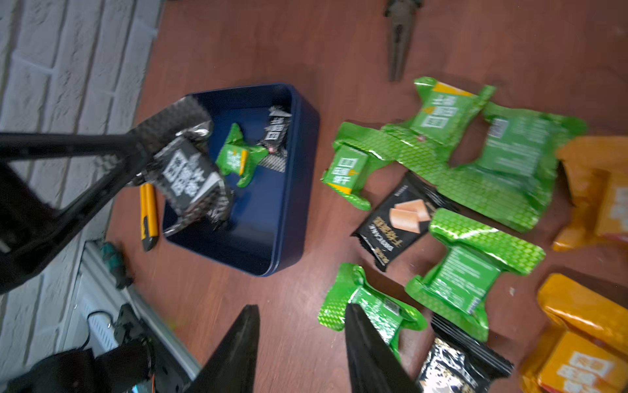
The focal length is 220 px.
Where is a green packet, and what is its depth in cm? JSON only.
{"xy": [485, 252], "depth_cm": 17.4}
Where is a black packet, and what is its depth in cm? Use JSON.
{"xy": [382, 236], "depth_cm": 20.3}
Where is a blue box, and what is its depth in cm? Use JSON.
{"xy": [260, 244], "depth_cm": 28.1}
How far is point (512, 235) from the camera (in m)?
0.160
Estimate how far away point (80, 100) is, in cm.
46.6
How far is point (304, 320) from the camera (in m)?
0.253
